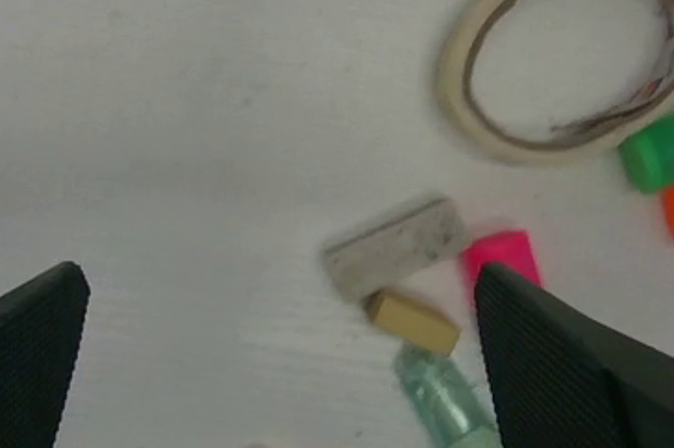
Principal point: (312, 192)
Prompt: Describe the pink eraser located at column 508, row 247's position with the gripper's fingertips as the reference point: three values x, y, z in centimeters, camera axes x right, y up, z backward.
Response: (8.2, 0.4, -12.3)

